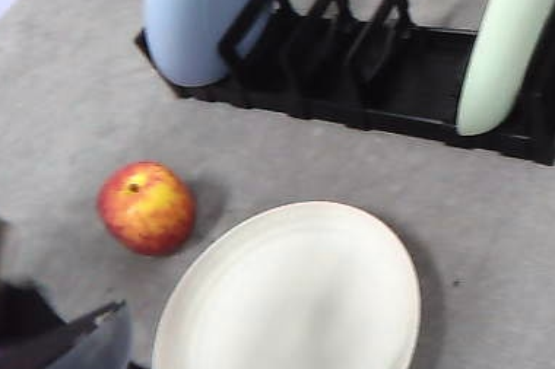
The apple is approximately 8.0 centimetres in width.
